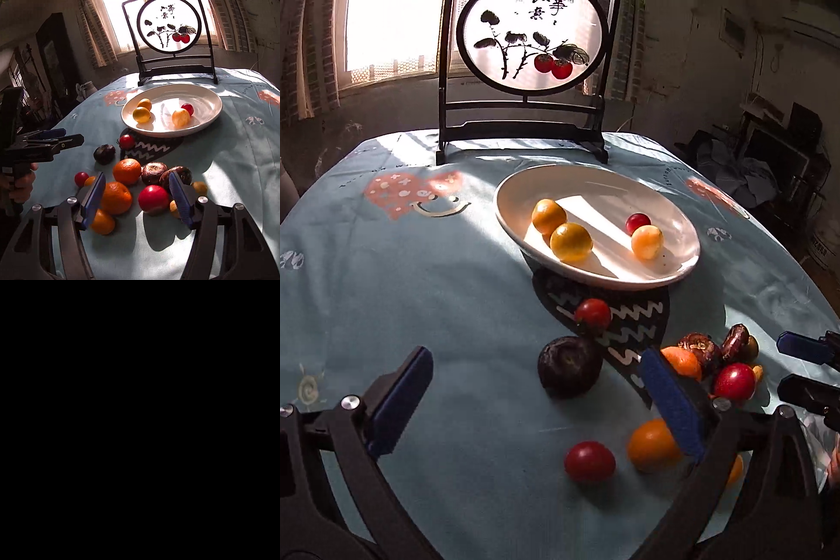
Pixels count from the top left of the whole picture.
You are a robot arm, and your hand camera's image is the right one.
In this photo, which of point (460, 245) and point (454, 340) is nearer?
point (454, 340)

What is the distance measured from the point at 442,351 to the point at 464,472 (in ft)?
0.302

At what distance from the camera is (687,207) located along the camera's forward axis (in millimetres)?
415

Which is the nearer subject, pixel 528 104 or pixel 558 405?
pixel 558 405

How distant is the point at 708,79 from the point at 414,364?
1772 mm

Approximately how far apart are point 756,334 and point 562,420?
0.778 ft

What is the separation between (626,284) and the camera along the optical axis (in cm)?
22.0

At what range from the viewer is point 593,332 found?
20.7 cm

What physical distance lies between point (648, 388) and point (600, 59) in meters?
0.580

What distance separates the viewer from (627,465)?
0.142m

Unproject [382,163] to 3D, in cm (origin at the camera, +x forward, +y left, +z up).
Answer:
(38.6, 33.3, 22.2)

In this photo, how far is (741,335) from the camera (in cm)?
19.0

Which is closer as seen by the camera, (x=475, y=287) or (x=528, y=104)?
(x=475, y=287)

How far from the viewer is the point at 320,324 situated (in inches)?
6.31

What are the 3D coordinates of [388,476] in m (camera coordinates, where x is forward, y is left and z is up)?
(0.104, 0.102, -0.125)

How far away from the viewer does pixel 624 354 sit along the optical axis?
8.24 inches

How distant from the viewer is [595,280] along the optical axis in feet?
0.719
